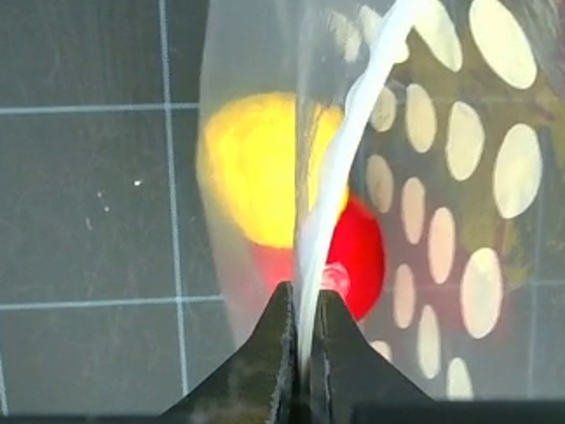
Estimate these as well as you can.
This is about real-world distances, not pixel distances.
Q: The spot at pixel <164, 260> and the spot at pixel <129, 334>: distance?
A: 2 inches
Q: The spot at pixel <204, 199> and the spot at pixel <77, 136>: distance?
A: 3 inches
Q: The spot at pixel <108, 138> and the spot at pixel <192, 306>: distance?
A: 4 inches
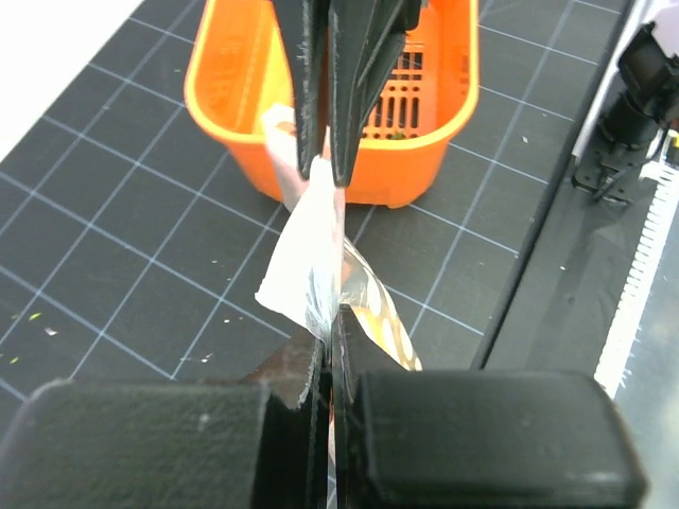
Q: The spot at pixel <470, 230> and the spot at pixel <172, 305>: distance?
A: 15 inches
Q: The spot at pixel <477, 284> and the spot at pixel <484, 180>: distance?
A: 5 inches
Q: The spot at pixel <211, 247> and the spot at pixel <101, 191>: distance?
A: 7 inches
